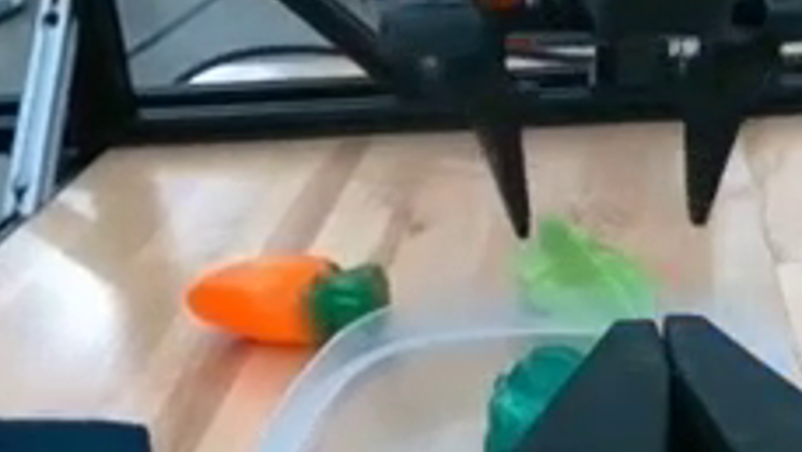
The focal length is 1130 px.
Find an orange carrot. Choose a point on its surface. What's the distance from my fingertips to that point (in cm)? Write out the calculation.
Where the fingertips would meet: at (652, 364), depth ≈ 10.9 cm
Orange carrot: at (285, 299), depth ≈ 50.1 cm
Ahead = object depth - fingertip depth = 50.1 - 10.9 = 39.2 cm
Right of the fingertips ≈ -12.4 cm
Down from the fingertips ≈ 3.8 cm
Total distance = √(ahead² + right² + down²) = √(39.2² + (-12.4)² + 3.8²) = 41.3 cm
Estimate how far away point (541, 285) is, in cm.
48.4
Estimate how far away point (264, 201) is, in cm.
69.2
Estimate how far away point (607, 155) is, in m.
0.723
